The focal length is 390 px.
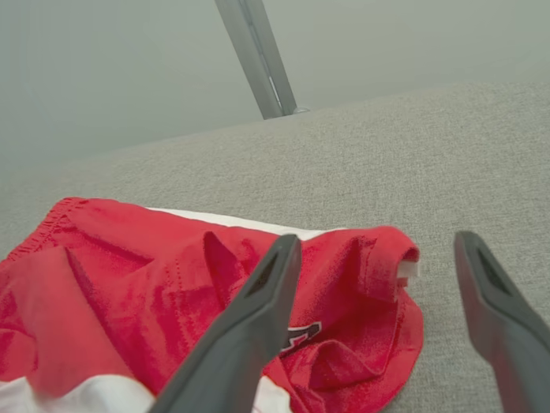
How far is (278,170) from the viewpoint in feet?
1.066

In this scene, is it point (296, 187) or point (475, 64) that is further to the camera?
point (475, 64)

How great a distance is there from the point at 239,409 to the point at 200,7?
2.402 ft

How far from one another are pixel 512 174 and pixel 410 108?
14.7cm

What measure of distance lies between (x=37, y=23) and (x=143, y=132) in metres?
0.240

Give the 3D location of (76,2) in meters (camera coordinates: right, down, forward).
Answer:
(-0.323, -0.339, 0.732)

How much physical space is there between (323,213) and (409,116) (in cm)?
14.9

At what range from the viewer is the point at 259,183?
317mm

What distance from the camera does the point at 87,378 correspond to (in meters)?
0.162

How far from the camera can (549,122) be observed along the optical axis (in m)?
0.261

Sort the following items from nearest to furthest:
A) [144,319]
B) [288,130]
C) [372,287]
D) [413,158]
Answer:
[372,287]
[144,319]
[413,158]
[288,130]

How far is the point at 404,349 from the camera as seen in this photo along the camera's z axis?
165 millimetres

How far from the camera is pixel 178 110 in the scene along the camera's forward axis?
2.682 feet

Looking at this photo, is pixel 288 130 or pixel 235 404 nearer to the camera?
pixel 235 404

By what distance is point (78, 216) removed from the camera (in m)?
0.300

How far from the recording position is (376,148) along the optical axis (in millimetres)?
307

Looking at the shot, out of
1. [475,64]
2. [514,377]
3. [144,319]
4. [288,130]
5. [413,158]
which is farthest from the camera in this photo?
[475,64]

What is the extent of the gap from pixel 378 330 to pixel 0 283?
0.605 ft

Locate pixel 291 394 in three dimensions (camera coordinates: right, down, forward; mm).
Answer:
(6, 68, 142)

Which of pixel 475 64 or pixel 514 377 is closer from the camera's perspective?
pixel 514 377

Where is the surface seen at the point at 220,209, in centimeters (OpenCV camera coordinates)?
(-3.8, 0.2, 30.5)

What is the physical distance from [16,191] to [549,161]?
1.729 ft

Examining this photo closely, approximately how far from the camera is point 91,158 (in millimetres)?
508
